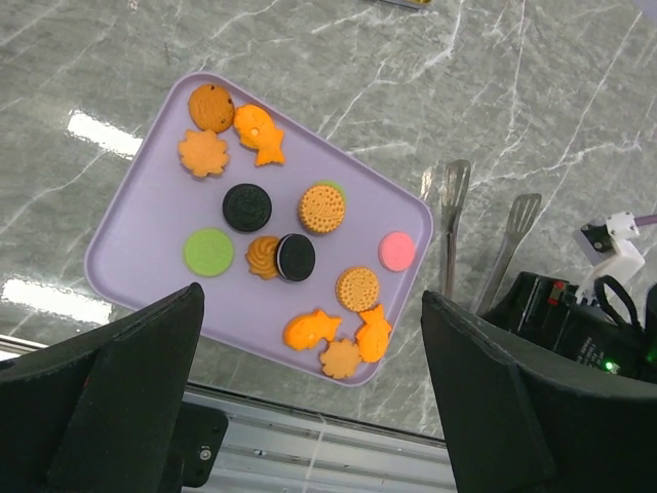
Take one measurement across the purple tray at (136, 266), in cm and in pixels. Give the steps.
Physical span ≈ 30.7 cm
Edge pixels: (129, 170), (401, 307)
Span in pixels = sqrt((401 - 129)^2 + (307 - 170)^2) = 305 px
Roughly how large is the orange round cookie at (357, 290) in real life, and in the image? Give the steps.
Physical span ≈ 4.7 cm
Edge pixels: (357, 267), (357, 311)
Span in pixels = 311 - 267 = 44 px
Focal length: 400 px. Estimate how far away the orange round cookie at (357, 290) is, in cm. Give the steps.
Depth = focal length * physical span / span in pixels = 400 * 4.7 / 44 = 42.7 cm
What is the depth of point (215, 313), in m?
0.378
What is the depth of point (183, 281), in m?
0.366
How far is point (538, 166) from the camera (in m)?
0.547
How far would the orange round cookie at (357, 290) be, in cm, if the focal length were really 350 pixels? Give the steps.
Depth = focal length * physical span / span in pixels = 350 * 4.7 / 44 = 37.4 cm
